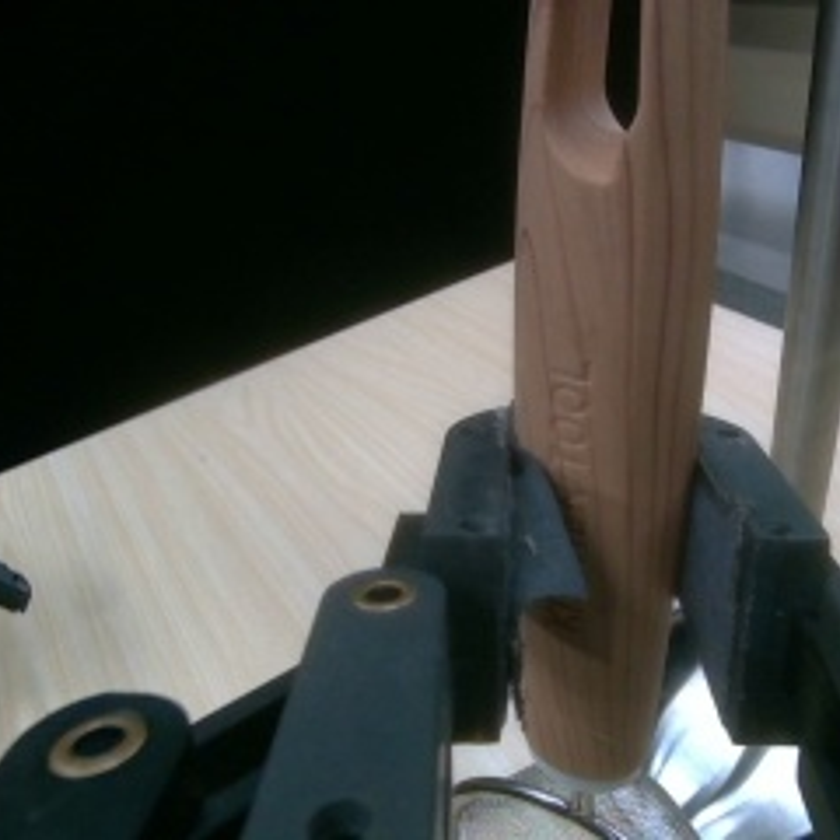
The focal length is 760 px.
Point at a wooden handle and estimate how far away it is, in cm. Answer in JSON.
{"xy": [617, 197], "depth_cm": 7.8}
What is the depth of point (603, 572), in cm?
9.3
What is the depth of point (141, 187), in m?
0.78
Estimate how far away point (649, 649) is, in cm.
10.0
